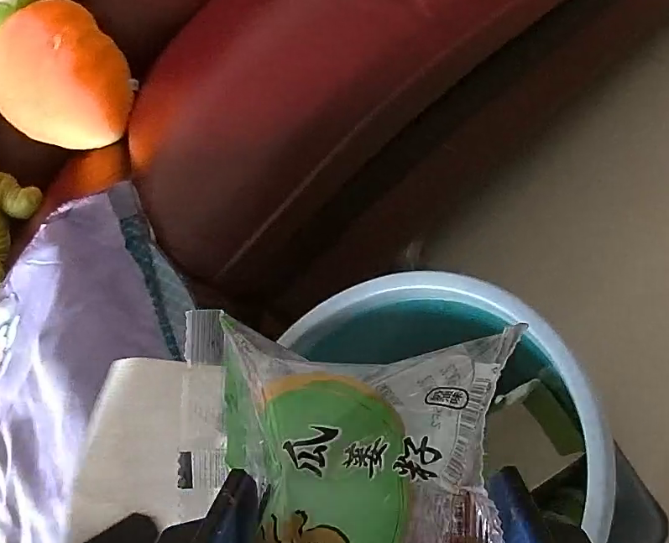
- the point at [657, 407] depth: 53.2 cm
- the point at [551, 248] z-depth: 71.8 cm
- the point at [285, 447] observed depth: 11.4 cm
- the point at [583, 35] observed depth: 60.3 cm
